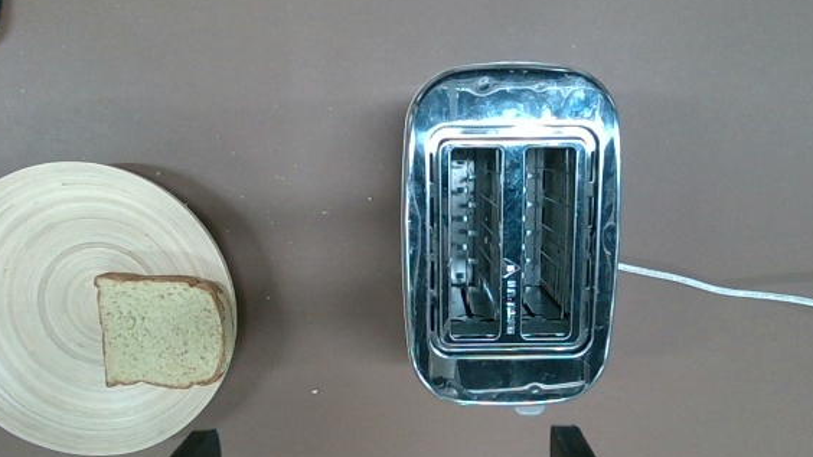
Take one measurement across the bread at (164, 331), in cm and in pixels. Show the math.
Actual size ~ 11.1 cm
Edge pixels: (164, 276), (164, 385)
Size in the image = 385 - 276 = 109 px
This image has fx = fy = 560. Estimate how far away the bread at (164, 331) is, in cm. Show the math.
Depth = focal length * actual size / size in the image = 560 * 11.1 / 109 = 57.0 cm
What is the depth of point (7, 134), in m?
0.564
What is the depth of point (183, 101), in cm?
55.9
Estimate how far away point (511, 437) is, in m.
0.614
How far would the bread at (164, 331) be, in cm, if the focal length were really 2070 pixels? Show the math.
Depth = focal length * actual size / size in the image = 2070 * 11.1 / 109 = 210.8 cm
